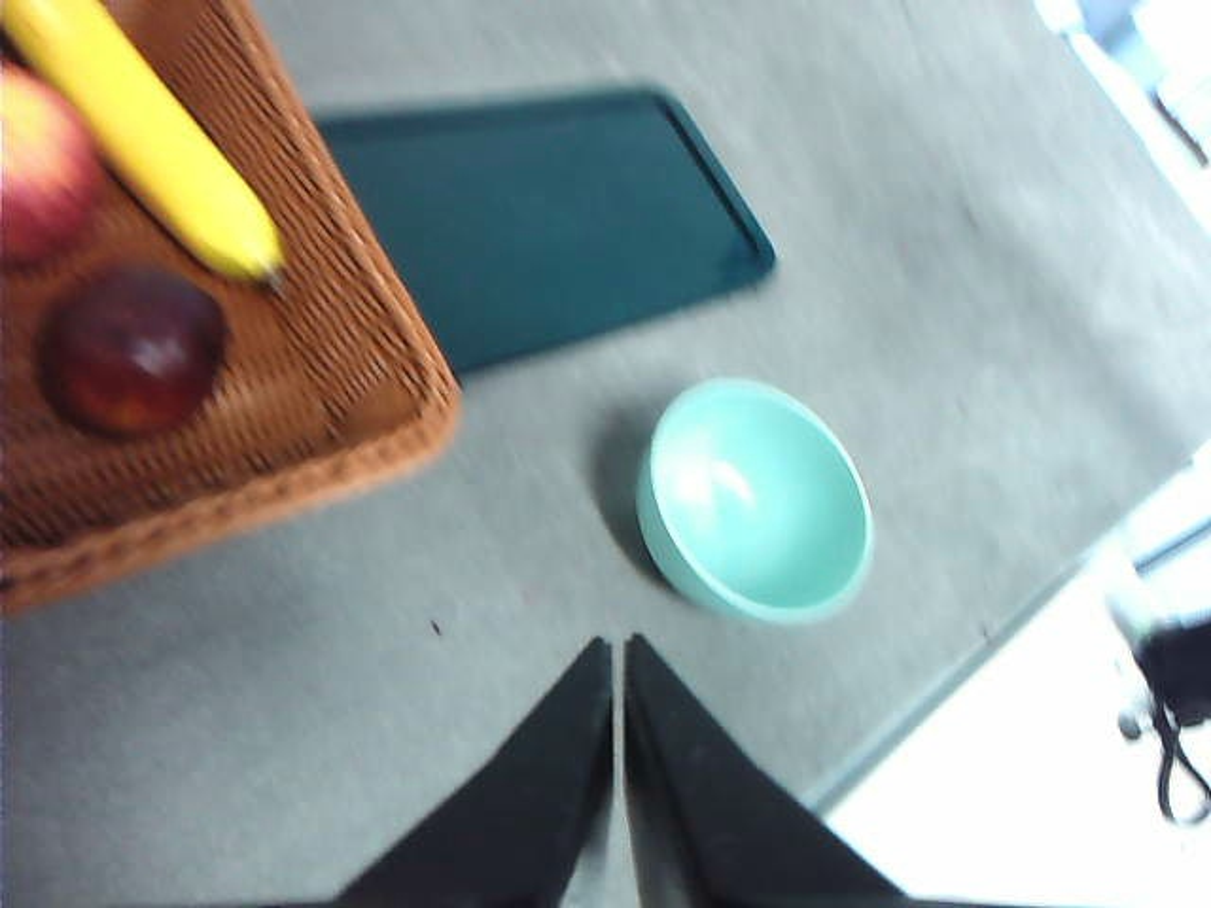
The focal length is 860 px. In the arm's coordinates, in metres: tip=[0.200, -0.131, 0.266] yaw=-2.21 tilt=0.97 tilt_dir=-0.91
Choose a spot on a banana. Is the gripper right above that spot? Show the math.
Banana: pixel (69, 38)
Where the gripper would land: (375, 869)
Offset right in the picture: about -0.173 m
Offset up in the picture: about 0.279 m
Picture right, in the arm's axes = (cos(yaw), sin(yaw)) = (cos(-2.21), sin(-2.21)) = (-0.597, -0.803)
Picture up, in the arm's axes = (-sin(yaw), cos(yaw)) = (0.803, -0.597)
Move = offset right * picture right + offset up * picture up = -0.173 * (-0.597, -0.803) + 0.279 * (0.803, -0.597) = (0.327, -0.028) m
Target = tip + move = (0.200, -0.131) + (0.327, -0.028) = (0.527, -0.159) m
Distance to move = sqrt(0.327^2 + (-0.028)^2) = 0.328 m
Lined up (within 0.02 m)? 0.328 >= 0.02, so no
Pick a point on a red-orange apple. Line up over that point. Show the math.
Red-orange apple: pixel (52, 169)
Where the gripper would land: (375, 869)
Offset right in the picture: about -0.157 m
Offset up in the picture: about 0.209 m
Picture right, in the arm's axes = (cos(yaw), sin(yaw)) = (cos(-2.21), sin(-2.21)) = (-0.597, -0.803)
Picture up, in the arm's axes = (-sin(yaw), cos(yaw)) = (0.803, -0.597)
Move = offset right * picture right + offset up * picture up = -0.157 * (-0.597, -0.803) + 0.209 * (0.803, -0.597) = (0.262, 0.001) m
Target = tip + move = (0.200, -0.131) + (0.262, 0.001) = (0.462, -0.130) m
Distance to move = sqrt(0.262^2 + 0.001^2) = 0.262 m
Already lined up (within 0.02 m)? 0.262 >= 0.02, so no
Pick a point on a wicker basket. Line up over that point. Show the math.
Wicker basket: pixel (333, 398)
Where the gripper would land: (375, 869)
Offset right in the picture: about -0.048 m
Offset up in the picture: about 0.181 m
Picture right, in the arm's axes = (cos(yaw), sin(yaw)) = (cos(-2.21), sin(-2.21)) = (-0.597, -0.803)
Picture up, in the arm's axes = (-sin(yaw), cos(yaw)) = (0.803, -0.597)
Move = offset right * picture right + offset up * picture up = -0.048 * (-0.597, -0.803) + 0.181 * (0.803, -0.597) = (0.174, -0.070) m
Target = tip + move = (0.200, -0.131) + (0.174, -0.070) = (0.374, -0.201) m
Distance to move = sqrt(0.174^2 + (-0.070)^2) = 0.188 m
Already lined up (within 0.02 m)? 0.188 >= 0.02, so no
